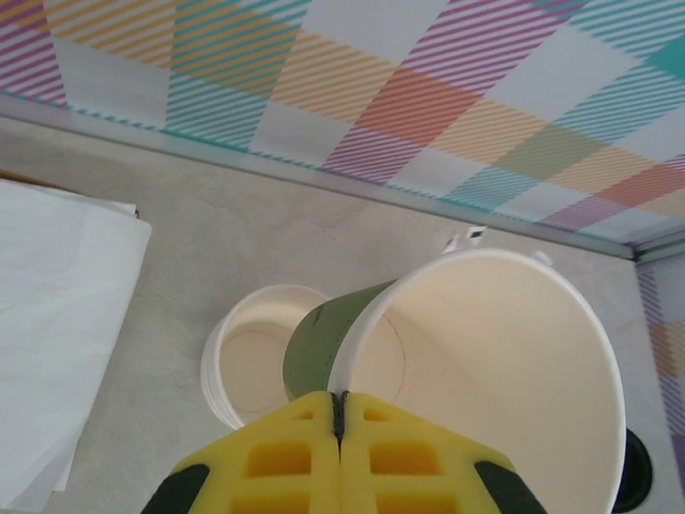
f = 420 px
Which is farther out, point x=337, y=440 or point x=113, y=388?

point x=113, y=388

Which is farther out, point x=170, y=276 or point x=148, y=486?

point x=170, y=276

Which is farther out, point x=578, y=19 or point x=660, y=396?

point x=660, y=396

